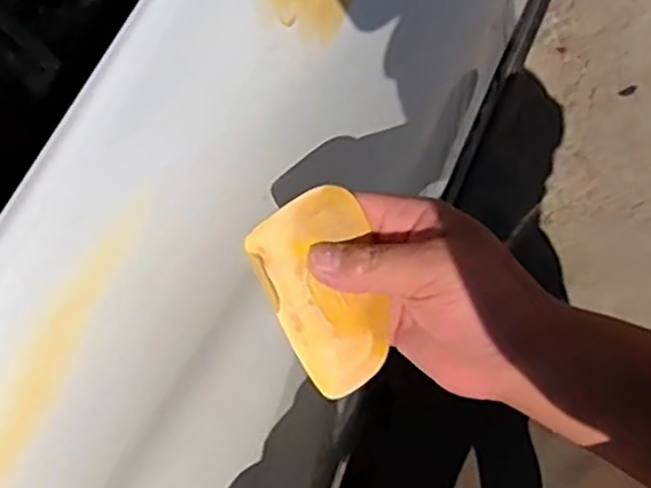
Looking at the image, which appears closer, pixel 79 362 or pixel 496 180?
pixel 79 362

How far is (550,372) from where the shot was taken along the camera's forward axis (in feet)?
1.208

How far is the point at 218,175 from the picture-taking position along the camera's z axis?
0.435m

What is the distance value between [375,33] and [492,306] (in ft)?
0.761

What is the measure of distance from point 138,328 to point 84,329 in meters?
0.030

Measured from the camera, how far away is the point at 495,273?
370mm

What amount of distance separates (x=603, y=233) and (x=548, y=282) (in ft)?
0.477

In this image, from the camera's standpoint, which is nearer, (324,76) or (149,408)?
(149,408)

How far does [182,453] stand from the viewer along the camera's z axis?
1.479 ft

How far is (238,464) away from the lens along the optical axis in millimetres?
475

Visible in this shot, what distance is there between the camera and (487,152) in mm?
1431

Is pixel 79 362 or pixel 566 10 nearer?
pixel 79 362

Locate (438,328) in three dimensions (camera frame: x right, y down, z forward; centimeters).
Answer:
(5.3, 3.9, 35.5)

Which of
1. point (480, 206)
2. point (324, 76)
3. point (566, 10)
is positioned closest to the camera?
point (324, 76)

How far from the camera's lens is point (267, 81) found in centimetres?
44.5

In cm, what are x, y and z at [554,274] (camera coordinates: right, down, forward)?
(46.5, 6.2, 153.2)

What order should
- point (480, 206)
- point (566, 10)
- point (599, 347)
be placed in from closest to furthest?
point (599, 347), point (480, 206), point (566, 10)

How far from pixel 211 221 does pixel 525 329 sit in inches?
7.23

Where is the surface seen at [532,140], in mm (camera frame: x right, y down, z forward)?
(418, -210, 1524)

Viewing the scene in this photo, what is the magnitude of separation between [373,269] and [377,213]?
0.040 meters

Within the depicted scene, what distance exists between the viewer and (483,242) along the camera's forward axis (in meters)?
0.372

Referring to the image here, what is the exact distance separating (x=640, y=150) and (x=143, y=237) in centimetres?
137.2

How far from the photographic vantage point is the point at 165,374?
0.436 meters
